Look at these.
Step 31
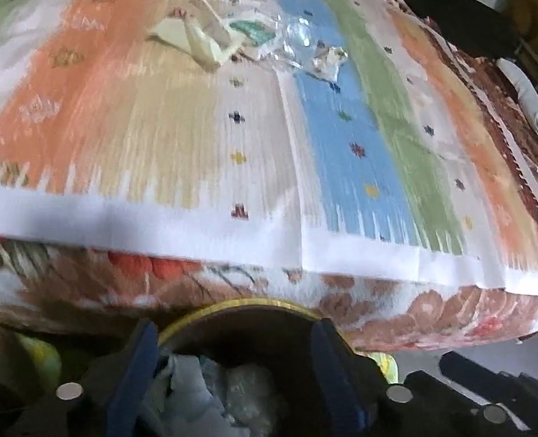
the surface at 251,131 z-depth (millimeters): 333
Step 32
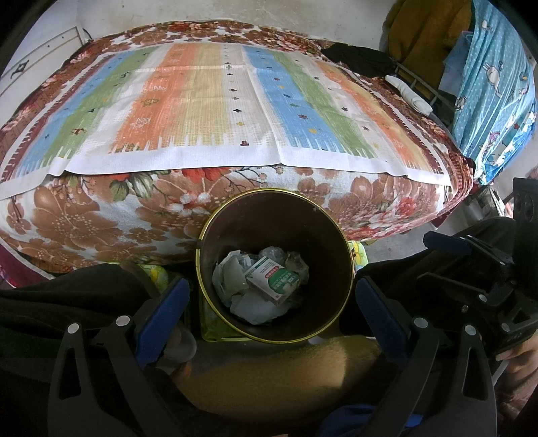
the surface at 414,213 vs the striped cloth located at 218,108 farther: surface at 414,213
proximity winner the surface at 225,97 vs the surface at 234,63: surface at 225,97
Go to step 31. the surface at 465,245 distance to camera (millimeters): 398
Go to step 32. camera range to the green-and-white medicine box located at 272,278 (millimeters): 399
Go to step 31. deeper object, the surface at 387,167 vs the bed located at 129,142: surface at 387,167
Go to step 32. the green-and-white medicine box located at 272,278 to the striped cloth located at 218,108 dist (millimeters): 360
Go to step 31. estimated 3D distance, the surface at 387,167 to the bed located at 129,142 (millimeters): 287
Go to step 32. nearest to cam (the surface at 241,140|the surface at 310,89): surface at 241,140
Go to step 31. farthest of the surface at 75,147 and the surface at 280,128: surface at 280,128
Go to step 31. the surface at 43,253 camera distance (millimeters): 216
